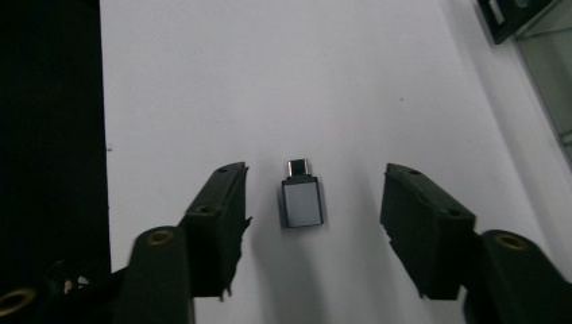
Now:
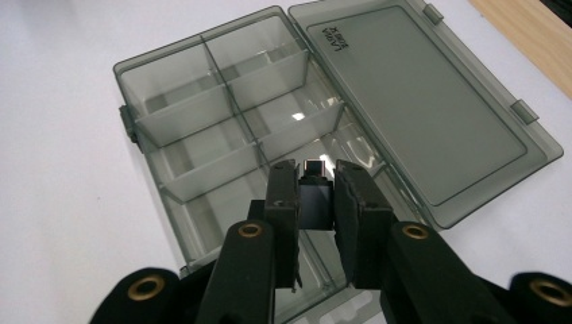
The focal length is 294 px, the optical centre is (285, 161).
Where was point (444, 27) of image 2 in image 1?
out of view
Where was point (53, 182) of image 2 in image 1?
[327, 59]
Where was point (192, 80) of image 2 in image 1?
out of view
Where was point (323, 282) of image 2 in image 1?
out of view
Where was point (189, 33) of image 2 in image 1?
out of view
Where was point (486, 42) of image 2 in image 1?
out of view
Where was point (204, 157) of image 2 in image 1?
out of view
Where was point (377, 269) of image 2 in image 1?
on the gripper
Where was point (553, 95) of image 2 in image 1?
out of view
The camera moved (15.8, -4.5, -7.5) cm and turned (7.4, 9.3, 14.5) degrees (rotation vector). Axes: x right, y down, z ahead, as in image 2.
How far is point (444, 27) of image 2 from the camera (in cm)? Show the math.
In image 1: out of view, so can't triangulate
Depth ≈ 26.6 cm
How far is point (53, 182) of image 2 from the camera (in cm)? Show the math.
In image 1: (327, 59)
Lens distortion: small
Corrected for the turn = (327, 59) rotated by (-7.4, -9.3, -14.5) degrees = (258, 99)
Parallax in x = 258 - 53 = 205 px
Pixels from centre = 258 - 285 = -27 px
Depth = (focal length × move right - pixels from centre × move ahead) / parallax = (294 × 15.8 - (-27) × (-7.5)) / 205 = (4645.2 - 202.5) / 205 = 4442.7 / 205 = 21.7 cm
